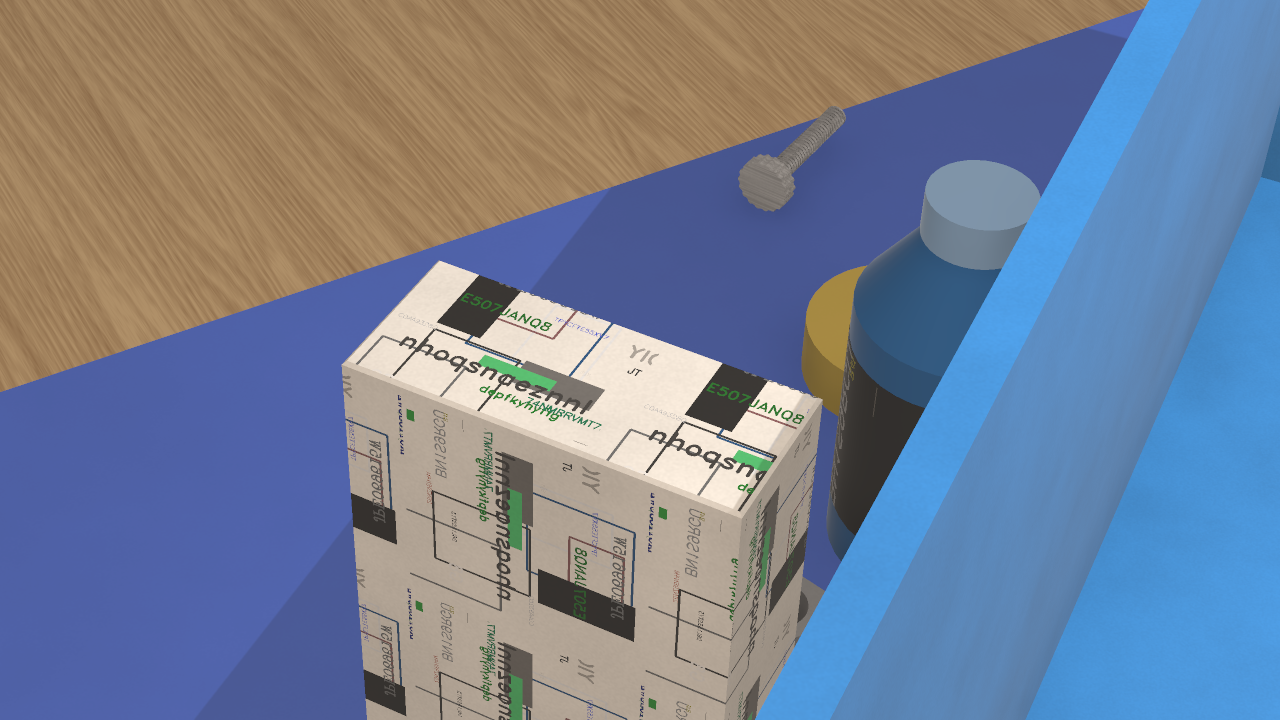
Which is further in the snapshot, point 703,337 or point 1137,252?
point 703,337

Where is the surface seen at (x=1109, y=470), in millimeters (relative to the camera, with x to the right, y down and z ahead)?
(128, 30, 635)

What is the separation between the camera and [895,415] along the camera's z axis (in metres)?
0.625

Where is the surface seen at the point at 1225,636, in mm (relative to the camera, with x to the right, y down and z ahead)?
(165, 78, 656)

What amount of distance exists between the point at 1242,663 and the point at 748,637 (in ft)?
0.765

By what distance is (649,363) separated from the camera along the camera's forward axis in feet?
1.527

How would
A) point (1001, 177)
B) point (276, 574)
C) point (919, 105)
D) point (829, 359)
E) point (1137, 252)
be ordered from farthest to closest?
point (919, 105), point (829, 359), point (276, 574), point (1001, 177), point (1137, 252)

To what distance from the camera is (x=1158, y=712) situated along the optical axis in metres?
0.634

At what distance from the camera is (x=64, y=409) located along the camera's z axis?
71.4cm

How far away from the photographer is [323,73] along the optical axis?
89.87 inches

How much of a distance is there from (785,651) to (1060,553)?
0.110m

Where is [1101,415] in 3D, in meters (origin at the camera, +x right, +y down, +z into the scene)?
(0.114, 0.014, 0.573)

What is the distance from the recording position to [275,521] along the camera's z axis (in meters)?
0.682

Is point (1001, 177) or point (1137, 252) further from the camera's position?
point (1001, 177)

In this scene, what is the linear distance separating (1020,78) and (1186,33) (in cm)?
37.0

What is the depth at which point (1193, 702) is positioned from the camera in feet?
2.092

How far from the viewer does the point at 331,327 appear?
2.450 ft

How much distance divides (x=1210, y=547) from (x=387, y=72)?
1693 millimetres

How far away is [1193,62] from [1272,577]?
0.207 m

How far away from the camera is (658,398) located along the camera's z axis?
1.502ft

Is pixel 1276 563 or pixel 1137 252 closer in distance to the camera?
pixel 1137 252

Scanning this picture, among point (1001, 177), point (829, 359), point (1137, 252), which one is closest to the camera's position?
point (1137, 252)

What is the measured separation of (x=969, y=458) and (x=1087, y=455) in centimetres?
18.1
